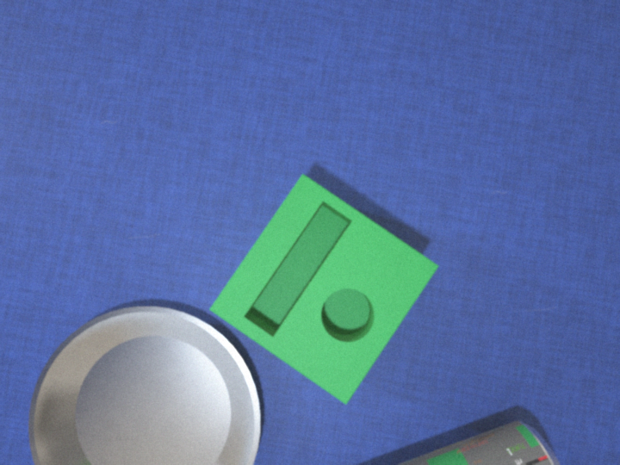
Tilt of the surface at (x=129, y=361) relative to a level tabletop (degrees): 0 degrees
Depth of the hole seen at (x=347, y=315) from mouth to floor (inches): 0.8 in
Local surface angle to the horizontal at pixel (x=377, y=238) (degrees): 0 degrees
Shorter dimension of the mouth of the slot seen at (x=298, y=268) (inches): 0.7 in
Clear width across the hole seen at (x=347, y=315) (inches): 1.0 in
